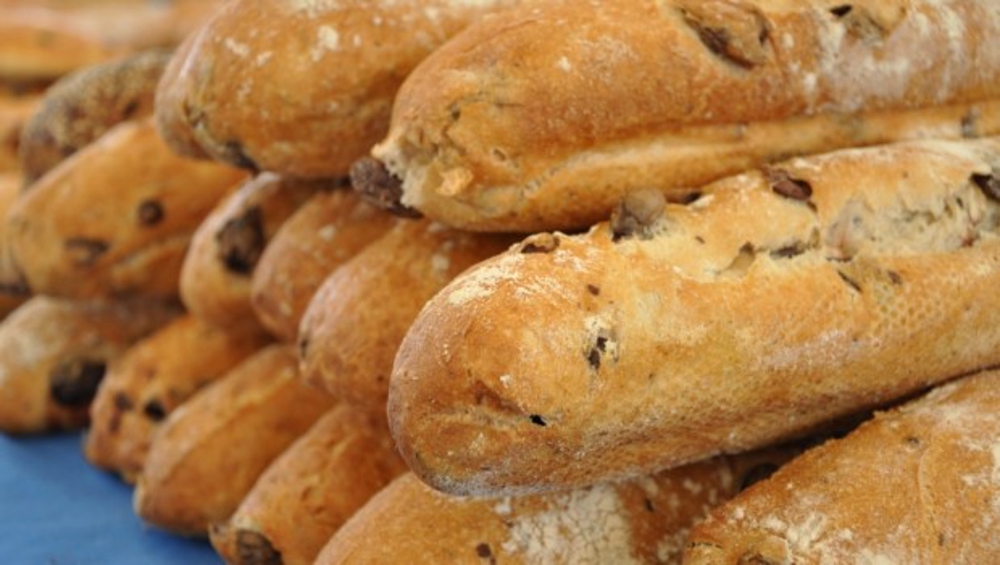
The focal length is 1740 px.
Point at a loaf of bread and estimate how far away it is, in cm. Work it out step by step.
Position in the image: (115, 217)
Opposite edges: (16, 263), (242, 171)
Size in pixels = √((242 - 16)² + (263 - 171)²) = 244 px
Physical size ≈ 12.0 cm
Distance = focal length × physical size / size in pixels = 1740 × 12.0 / 244 = 85.6 cm
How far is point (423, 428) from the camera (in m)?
0.576
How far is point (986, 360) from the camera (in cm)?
63.5
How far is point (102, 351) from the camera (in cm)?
88.7
